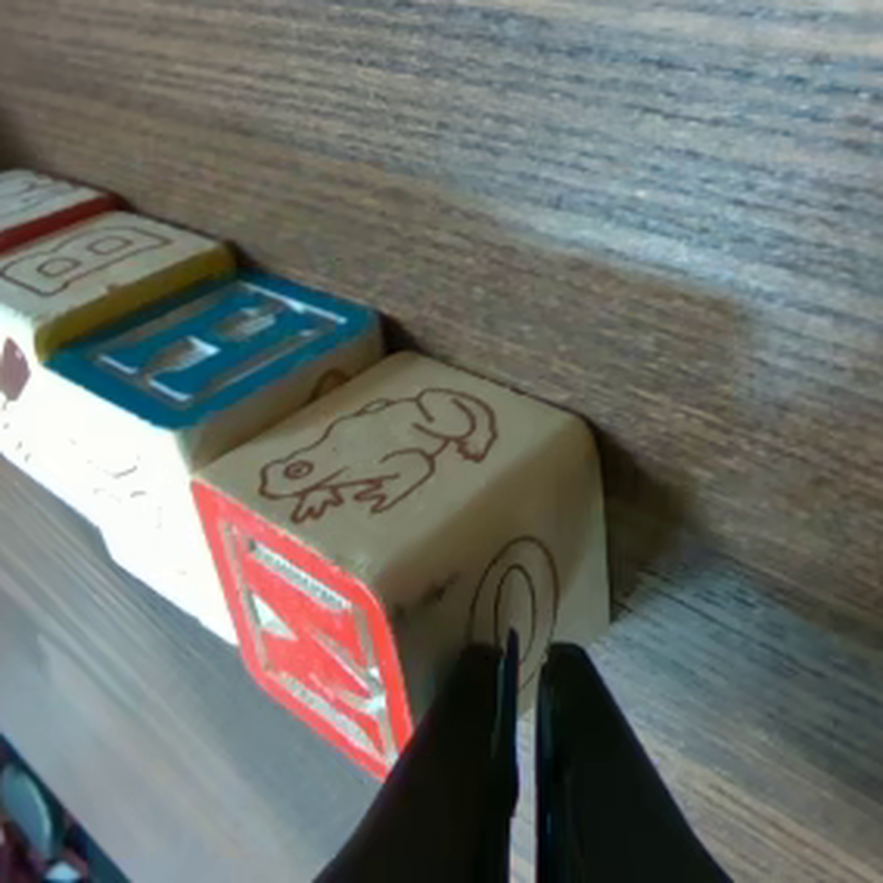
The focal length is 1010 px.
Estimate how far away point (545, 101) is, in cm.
8.9
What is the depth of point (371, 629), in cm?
8.8
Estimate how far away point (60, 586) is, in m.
0.28
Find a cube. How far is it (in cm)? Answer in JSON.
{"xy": [399, 511], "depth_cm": 9.2}
